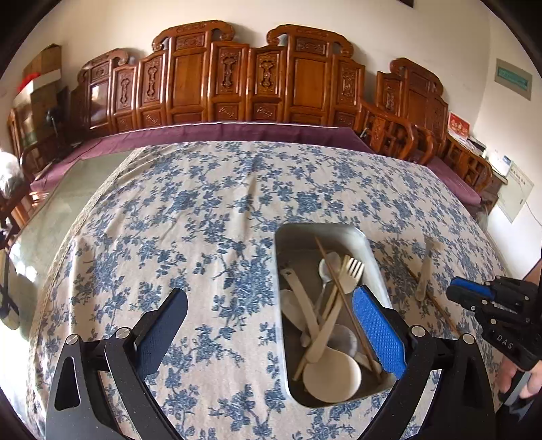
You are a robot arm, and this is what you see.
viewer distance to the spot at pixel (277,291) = 19 centimetres
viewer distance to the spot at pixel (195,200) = 36 centimetres
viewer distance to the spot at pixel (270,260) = 28 centimetres
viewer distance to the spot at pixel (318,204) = 38 centimetres
